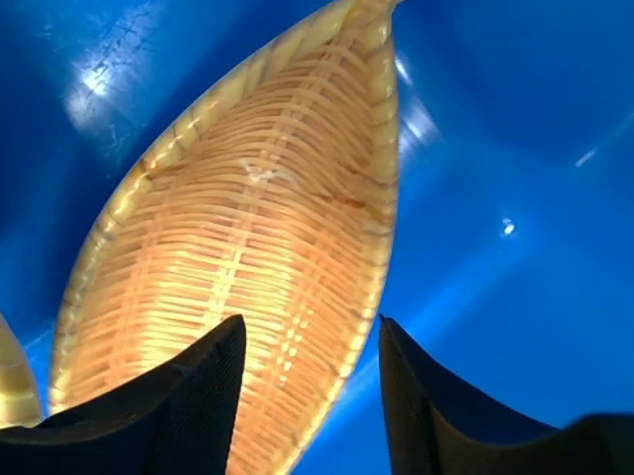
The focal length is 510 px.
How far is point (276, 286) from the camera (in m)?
0.193
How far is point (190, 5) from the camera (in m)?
0.155
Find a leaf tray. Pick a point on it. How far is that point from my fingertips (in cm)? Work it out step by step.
Where the fingertips would meet: at (310, 328), depth ~ 14.9 cm
Leaf tray: at (254, 241), depth ~ 18.4 cm
Ahead = object depth - fingertip depth = 18.4 - 14.9 = 3.5 cm
Right of the fingertips ~ -2.1 cm
Down from the fingertips ~ -2.7 cm
Distance = sqrt(ahead**2 + right**2 + down**2) = sqrt(3.5**2 + (-2.1)**2 + (-2.7)**2) = 4.9 cm
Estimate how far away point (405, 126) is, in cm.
19.5
